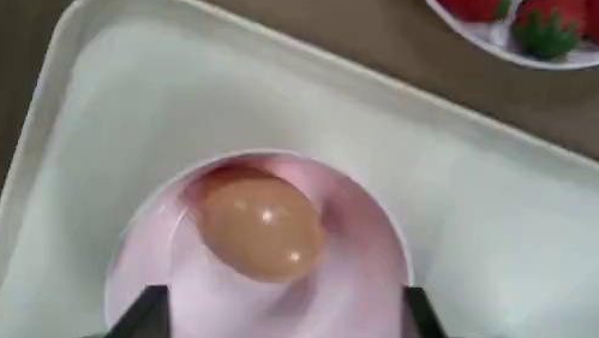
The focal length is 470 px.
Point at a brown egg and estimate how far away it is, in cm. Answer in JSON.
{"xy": [258, 223], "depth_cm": 16.7}
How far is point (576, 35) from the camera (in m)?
0.205
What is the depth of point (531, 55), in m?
0.219
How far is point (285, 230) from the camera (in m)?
0.170
